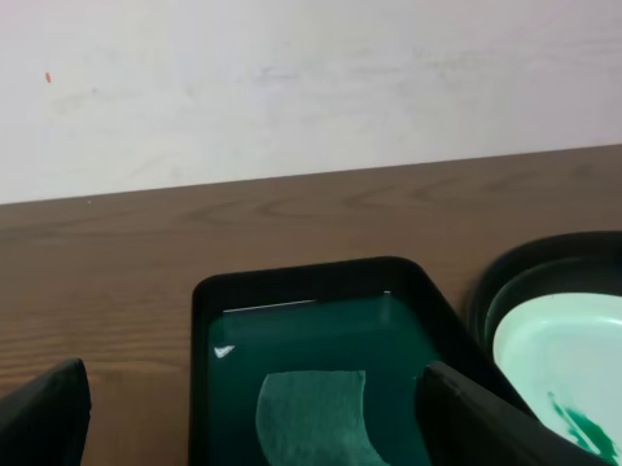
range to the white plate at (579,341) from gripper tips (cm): 32.5
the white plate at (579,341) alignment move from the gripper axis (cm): right: 24.1 / down: 13.4
